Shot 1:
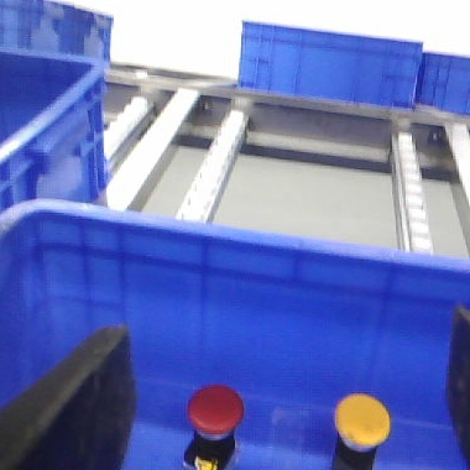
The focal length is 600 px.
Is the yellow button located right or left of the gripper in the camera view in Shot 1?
right

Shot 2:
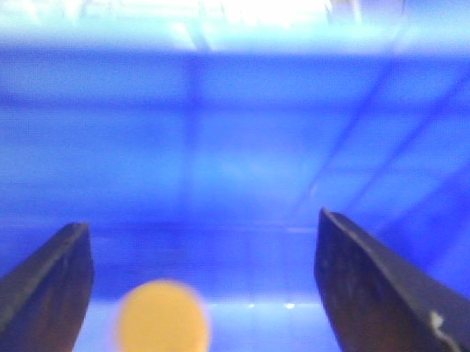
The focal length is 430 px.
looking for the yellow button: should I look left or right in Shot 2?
left

